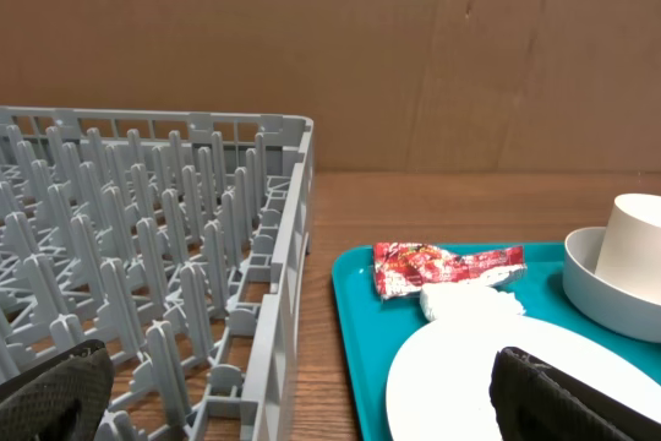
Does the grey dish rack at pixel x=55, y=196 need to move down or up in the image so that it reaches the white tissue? down
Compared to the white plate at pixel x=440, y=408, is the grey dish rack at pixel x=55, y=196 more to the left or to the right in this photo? left
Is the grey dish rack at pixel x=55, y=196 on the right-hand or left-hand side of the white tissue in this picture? left
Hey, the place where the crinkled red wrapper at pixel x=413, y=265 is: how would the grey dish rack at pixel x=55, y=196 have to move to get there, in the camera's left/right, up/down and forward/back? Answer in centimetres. right by 32.0cm, down by 6.2cm, forward by 1.0cm
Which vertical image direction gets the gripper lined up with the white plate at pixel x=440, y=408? down
